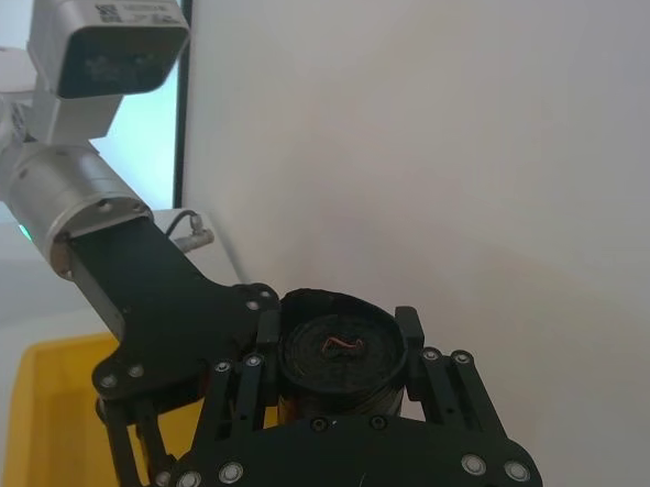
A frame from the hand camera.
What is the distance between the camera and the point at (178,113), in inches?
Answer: 32.9
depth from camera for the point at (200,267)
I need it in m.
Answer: 0.627
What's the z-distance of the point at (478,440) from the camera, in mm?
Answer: 106
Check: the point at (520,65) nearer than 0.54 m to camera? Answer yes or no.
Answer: Yes
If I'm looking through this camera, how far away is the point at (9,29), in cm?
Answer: 73.1
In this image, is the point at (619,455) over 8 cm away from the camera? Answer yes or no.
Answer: Yes
